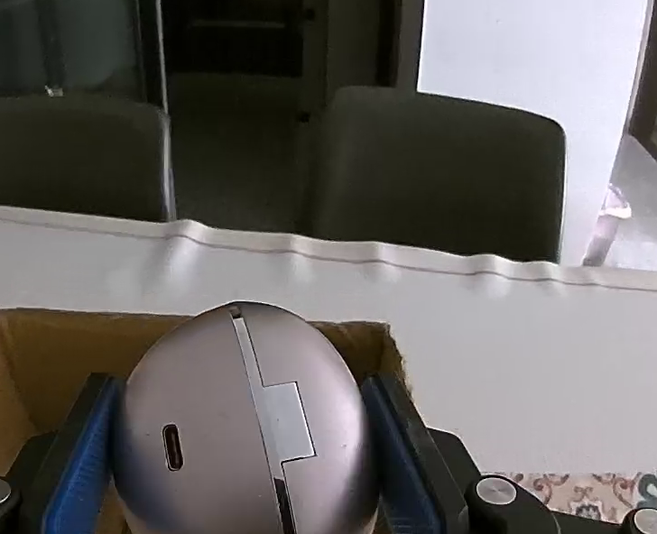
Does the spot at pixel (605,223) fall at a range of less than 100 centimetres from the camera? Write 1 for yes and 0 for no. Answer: 0
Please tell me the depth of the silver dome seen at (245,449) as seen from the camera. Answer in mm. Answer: The silver dome seen at (245,449) sits about 92 millimetres away.
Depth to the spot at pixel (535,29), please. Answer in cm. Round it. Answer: Roughly 126 centimetres.
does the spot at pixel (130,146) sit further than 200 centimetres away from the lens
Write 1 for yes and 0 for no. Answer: 0
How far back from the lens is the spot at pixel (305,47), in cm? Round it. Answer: Estimated at 159 centimetres.
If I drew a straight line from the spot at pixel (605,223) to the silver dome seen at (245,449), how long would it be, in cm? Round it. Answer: It's about 197 centimetres.
